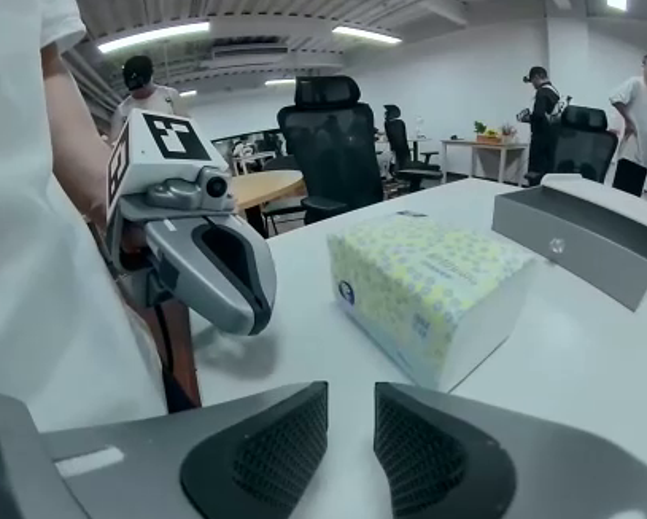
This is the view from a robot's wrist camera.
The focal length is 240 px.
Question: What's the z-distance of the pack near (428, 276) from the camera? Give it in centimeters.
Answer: Depth: 11.9 cm.

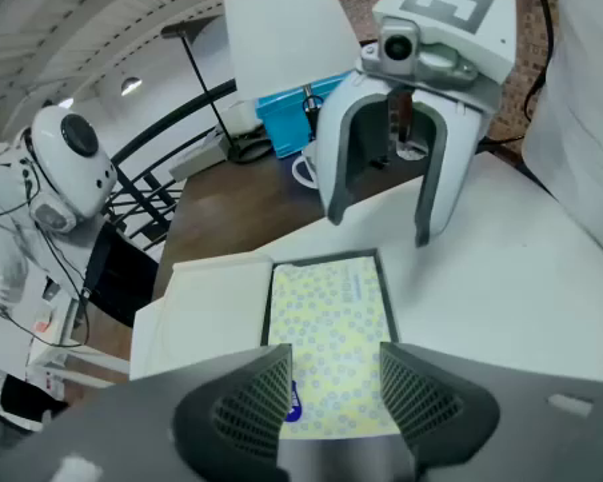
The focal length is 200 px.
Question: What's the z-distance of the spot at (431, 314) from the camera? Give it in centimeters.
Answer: Depth: 18.4 cm.

